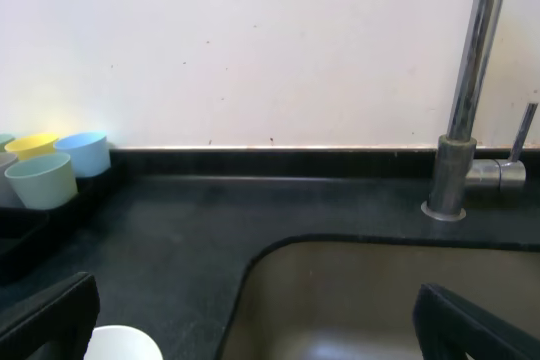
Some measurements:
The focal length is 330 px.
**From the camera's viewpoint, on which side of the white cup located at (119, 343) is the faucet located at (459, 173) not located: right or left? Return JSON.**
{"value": "left"}

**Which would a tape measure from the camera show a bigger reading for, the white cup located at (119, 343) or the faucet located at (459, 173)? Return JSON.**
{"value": "the faucet"}

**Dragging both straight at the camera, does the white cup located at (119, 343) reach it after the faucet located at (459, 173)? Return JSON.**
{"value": "no"}

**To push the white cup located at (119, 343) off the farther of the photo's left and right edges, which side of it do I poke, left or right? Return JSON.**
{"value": "left"}

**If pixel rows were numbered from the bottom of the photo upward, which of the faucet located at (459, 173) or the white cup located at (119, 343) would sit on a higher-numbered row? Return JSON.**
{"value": "the faucet"}

